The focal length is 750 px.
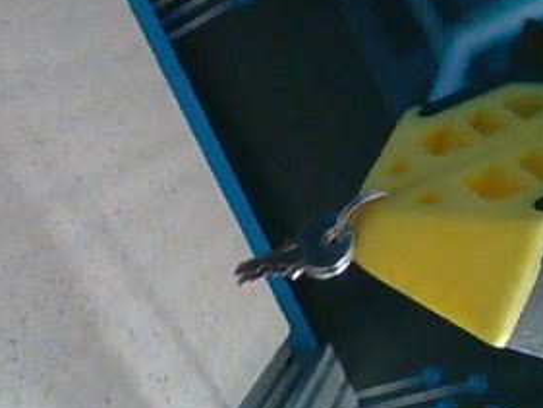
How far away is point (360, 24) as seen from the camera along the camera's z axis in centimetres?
72.8

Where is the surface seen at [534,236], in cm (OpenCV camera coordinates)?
(5.2, 0.6, 16.2)

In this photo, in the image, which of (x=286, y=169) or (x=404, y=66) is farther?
(x=286, y=169)

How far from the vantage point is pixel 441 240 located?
0.17 meters

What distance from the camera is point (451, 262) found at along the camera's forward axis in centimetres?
16.9

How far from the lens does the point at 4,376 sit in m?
0.42

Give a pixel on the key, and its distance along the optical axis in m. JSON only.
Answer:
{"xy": [288, 263], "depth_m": 0.180}

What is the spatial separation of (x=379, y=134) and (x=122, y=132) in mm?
258

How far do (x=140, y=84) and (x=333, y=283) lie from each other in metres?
0.29

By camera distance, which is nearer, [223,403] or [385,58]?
[223,403]

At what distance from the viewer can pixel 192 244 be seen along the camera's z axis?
664 millimetres

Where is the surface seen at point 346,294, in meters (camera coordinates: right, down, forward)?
(0.075, 0.093, 0.802)

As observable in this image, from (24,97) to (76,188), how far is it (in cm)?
7.7

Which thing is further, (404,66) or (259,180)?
(259,180)

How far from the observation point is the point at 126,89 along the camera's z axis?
66.2 centimetres

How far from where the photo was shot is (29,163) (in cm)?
50.9

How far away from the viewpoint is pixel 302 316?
0.82 metres

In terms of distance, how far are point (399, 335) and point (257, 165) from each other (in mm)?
223
